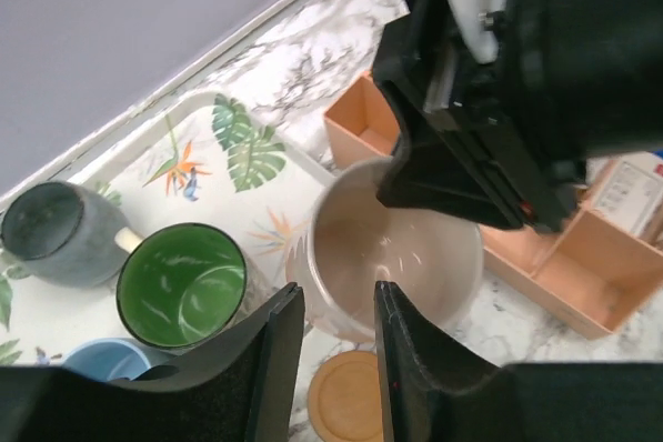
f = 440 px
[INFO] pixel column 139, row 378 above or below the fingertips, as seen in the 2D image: Below
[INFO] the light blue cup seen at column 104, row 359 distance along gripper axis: 8.1 centimeters
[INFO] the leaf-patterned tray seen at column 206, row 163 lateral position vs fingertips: Left by 16.8 centimeters
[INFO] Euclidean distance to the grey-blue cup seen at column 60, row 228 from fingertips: 37.4 centimeters
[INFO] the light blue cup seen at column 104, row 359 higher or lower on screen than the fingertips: Lower
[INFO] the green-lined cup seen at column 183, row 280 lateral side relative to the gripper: Left
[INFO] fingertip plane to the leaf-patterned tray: 30.8 centimeters
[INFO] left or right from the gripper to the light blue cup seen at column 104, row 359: Left
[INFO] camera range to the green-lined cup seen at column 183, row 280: 41.6 centimeters
